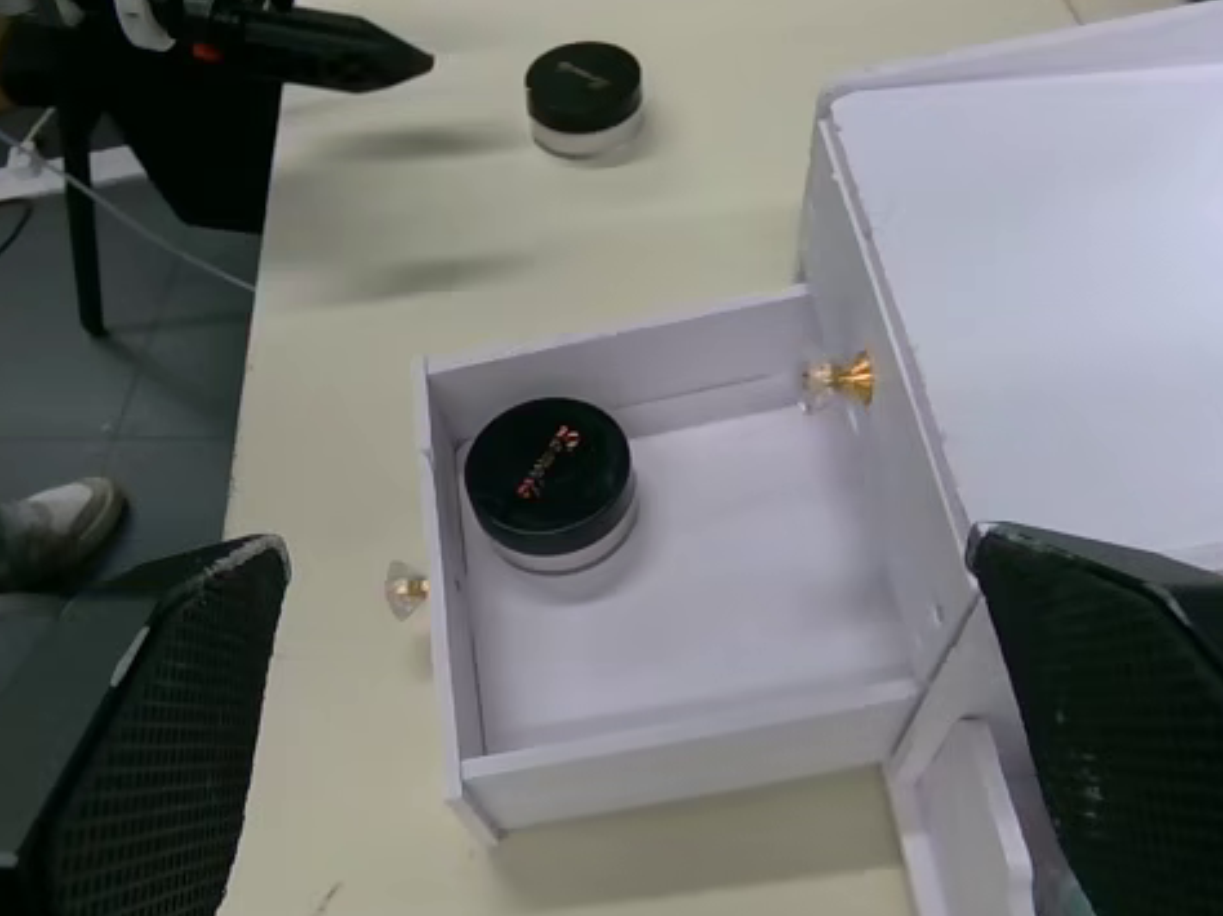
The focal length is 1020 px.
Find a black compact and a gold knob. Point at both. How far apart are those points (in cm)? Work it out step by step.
Black compact: pixel (548, 470), depth: about 31.4 cm
Gold knob: pixel (406, 581), depth: about 31.1 cm
Offset across the image: about 5.5 cm
Depth offset = 31.4 - 31.1 = 0.3 cm
Distance = sqrt(offset across the image^2 + depth offset^2) = sqrt(5.5^2 + 0.3^2) = 5.5 cm
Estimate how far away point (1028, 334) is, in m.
0.23
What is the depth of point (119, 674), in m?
0.07
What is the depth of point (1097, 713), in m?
0.08
